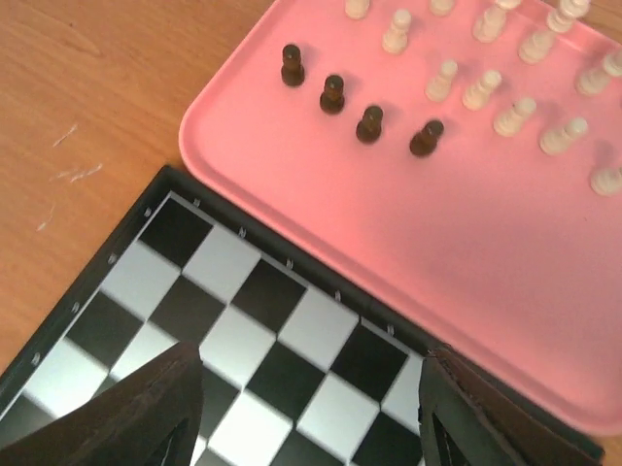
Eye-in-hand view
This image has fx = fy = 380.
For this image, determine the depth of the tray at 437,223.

22.9 cm

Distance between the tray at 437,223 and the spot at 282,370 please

12.3 cm

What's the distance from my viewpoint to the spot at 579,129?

21.3 cm

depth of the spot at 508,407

6.4 cm

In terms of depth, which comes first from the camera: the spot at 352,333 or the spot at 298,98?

the spot at 352,333

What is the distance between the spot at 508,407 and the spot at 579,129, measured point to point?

20.9 cm

